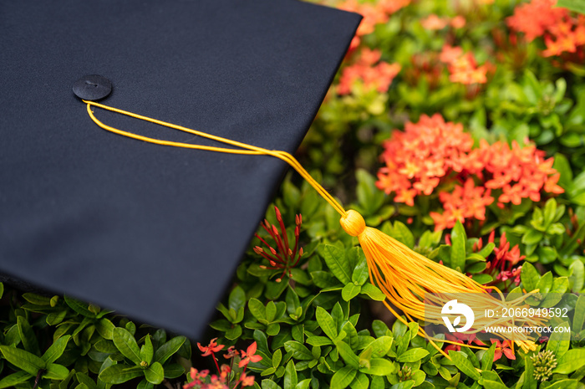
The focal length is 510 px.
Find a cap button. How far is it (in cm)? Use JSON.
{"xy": [92, 87], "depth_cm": 29.9}
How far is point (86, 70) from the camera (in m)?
0.312
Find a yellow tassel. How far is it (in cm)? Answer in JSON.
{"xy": [375, 248], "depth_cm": 31.6}
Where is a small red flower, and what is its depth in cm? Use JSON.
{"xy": [282, 246], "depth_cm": 35.0}
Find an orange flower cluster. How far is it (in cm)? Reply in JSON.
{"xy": [461, 171], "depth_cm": 38.0}
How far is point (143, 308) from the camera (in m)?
0.240
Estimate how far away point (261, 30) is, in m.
0.354
